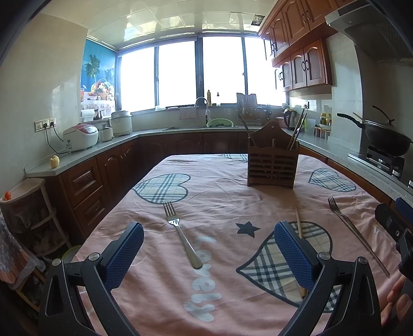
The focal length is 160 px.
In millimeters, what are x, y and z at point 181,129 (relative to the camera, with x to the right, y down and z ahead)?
(-327, -553, 1789)

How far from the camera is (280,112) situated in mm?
2090

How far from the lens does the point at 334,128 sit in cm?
100.4

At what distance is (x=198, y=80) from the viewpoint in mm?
2127

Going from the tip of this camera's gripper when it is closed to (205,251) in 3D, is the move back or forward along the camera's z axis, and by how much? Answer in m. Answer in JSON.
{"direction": "forward", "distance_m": 0.137}

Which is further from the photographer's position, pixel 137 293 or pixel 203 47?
pixel 203 47

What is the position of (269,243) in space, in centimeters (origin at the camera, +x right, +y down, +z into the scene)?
(11.9, 12.9, 27.5)

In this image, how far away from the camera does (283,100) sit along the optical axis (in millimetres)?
2157

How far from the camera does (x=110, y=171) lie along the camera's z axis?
125.7 cm

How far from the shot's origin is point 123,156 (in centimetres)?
148.0

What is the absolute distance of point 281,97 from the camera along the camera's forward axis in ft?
7.010

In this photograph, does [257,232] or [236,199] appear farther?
[236,199]

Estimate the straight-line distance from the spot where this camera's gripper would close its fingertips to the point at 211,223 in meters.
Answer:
0.220

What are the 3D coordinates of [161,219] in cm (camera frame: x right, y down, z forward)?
(-11.0, 9.9, 35.4)

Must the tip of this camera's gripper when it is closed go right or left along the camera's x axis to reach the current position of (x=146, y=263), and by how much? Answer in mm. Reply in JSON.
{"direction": "left", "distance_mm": 108}

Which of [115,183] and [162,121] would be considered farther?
[162,121]

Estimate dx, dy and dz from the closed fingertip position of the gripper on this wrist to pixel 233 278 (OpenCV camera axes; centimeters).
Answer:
(3.9, 12.3, 7.9)

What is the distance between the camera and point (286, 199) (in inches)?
16.58

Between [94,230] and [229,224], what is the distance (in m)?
0.326

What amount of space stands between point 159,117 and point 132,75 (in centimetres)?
103.2

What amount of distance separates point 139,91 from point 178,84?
703 millimetres

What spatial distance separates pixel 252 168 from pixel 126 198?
0.400 metres

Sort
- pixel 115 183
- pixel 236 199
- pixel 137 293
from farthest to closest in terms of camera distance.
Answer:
pixel 115 183 > pixel 236 199 > pixel 137 293

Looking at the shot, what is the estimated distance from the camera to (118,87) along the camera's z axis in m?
2.181

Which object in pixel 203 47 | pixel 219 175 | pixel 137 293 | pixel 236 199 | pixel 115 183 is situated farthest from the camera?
pixel 203 47

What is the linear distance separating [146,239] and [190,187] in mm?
240

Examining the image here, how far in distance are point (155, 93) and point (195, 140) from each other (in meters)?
1.272
